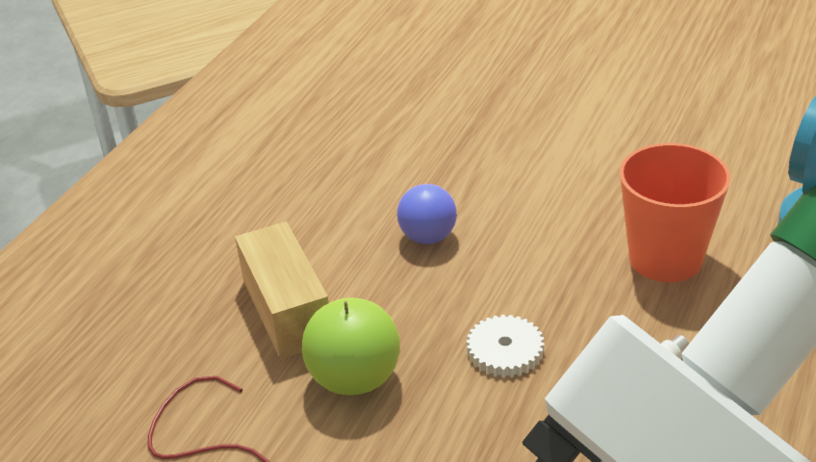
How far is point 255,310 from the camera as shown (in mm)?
904

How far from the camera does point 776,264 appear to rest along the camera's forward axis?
558 millimetres

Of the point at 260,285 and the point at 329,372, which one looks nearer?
the point at 329,372

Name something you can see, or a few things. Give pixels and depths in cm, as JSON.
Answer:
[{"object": "gear", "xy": [509, 356], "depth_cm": 83.4}, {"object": "ball", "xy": [426, 214], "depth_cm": 92.2}]

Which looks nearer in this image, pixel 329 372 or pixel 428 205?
pixel 329 372

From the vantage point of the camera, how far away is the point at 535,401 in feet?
2.659

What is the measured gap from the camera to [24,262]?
3.178ft

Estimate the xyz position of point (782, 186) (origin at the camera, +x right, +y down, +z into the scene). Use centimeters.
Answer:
(32.4, -3.9, 98.8)

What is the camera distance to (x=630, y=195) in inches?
33.83

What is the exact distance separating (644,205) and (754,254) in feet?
0.426

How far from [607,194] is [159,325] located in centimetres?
39.6

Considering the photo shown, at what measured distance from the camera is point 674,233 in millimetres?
859

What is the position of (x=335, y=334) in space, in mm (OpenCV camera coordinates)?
(-50, 71, 789)

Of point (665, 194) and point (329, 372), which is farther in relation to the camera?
point (665, 194)

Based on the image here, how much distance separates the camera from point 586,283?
90.5 cm

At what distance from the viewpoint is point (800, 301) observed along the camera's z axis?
54.8cm

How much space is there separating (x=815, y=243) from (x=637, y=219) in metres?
0.323

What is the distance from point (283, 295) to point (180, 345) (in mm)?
98
